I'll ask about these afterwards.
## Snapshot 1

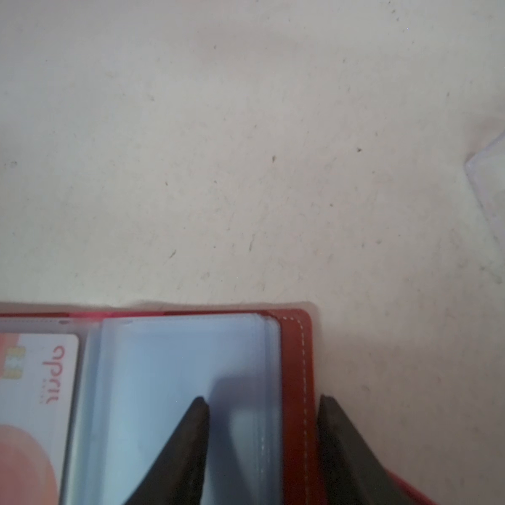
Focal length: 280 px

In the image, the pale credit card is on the left.
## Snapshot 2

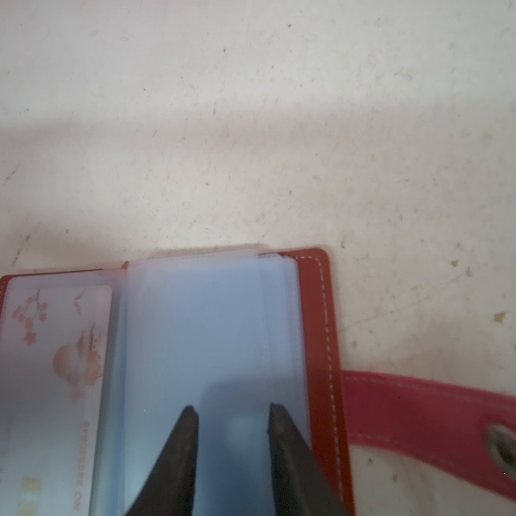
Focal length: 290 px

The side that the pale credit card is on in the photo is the left.
